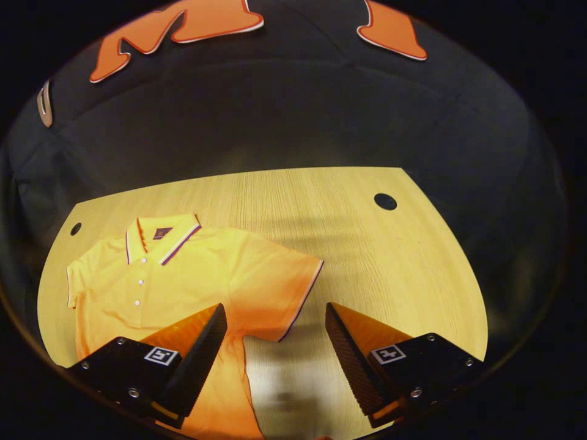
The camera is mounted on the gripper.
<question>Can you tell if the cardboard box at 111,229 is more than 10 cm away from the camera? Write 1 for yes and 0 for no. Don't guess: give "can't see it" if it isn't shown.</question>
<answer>can't see it</answer>
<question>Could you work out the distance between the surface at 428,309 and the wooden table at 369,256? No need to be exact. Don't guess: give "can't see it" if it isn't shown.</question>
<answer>15 cm</answer>
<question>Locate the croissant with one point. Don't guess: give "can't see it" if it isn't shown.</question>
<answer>can't see it</answer>
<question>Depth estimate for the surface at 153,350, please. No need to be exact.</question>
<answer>5 cm</answer>
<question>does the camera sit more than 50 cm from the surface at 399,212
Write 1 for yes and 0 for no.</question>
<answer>0</answer>
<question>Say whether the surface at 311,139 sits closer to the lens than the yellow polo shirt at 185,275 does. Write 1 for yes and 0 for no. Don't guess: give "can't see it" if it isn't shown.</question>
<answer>0</answer>
